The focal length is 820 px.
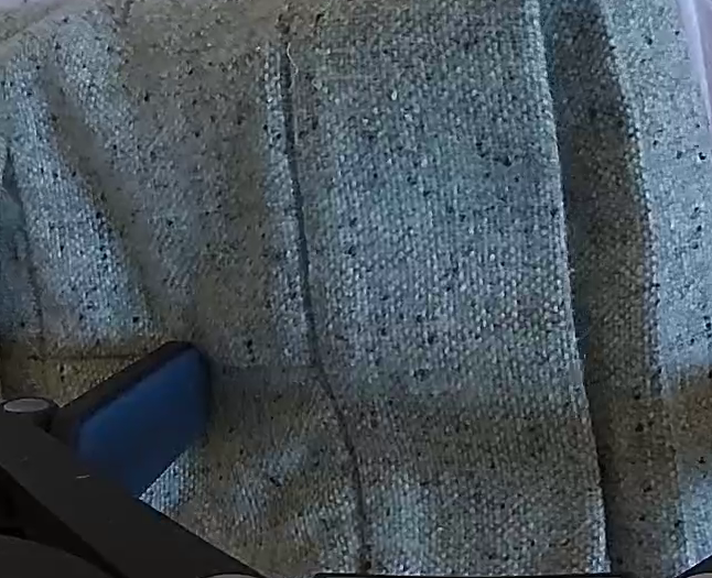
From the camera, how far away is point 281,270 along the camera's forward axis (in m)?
0.130

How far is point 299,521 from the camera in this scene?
0.463 ft

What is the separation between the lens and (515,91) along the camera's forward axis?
11.6cm

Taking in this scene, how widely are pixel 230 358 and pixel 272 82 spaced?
46 mm

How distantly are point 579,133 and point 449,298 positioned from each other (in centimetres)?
3.2

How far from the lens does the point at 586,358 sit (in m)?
0.122

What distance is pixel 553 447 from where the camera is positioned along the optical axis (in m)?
0.123

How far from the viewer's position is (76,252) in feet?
0.481

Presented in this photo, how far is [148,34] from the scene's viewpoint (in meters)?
0.142

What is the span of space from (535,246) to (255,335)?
48mm

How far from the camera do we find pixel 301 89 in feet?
0.409

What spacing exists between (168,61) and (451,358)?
2.78 inches

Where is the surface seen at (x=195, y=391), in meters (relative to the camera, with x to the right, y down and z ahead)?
(-0.027, 0.017, 0.135)

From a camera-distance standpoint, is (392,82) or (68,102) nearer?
(392,82)

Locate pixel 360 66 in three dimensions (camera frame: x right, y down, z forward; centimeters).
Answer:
(0.0, -3.4, 12.1)

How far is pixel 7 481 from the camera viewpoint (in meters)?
0.081

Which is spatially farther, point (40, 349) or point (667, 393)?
point (40, 349)

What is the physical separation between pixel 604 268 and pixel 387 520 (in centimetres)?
5.6

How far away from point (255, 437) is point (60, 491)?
6.4cm

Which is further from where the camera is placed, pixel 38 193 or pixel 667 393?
pixel 38 193

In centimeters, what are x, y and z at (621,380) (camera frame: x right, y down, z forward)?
(4.0, 1.5, 12.0)
